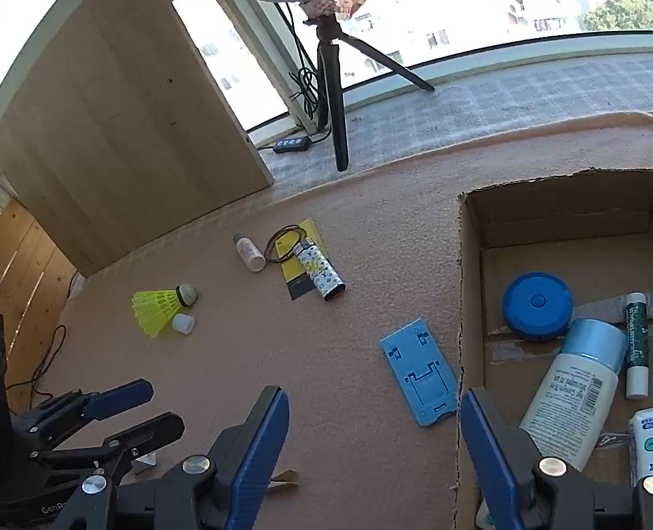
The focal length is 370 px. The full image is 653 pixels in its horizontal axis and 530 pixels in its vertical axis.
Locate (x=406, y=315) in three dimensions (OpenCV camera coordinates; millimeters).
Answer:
(60, 38, 271)

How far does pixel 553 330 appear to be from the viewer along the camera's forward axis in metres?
0.190

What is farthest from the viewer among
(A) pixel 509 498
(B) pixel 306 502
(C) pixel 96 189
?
(C) pixel 96 189

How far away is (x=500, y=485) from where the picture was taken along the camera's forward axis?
0.065m

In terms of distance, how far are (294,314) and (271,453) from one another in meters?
0.239

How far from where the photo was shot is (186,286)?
418 mm

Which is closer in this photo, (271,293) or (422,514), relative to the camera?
(422,514)

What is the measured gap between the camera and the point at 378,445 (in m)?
0.225

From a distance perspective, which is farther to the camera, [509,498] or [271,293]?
[271,293]

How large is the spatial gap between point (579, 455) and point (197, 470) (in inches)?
7.10

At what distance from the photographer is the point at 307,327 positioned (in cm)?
31.3

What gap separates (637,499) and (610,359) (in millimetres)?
143

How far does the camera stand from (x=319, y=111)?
1.645ft

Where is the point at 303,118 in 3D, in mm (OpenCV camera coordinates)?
(-38, -217, 517)

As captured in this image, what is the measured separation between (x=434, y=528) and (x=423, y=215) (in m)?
0.254

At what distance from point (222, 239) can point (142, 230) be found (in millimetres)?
184

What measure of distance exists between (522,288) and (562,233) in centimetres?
6.4

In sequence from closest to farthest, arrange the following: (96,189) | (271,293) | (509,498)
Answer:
(509,498), (271,293), (96,189)

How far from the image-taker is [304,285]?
34.4cm

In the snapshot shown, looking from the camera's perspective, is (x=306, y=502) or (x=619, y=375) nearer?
(x=619, y=375)

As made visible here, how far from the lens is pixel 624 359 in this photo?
16.1 cm

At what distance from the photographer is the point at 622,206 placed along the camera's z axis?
0.198 m

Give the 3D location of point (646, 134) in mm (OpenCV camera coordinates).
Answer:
(312, -144, 247)
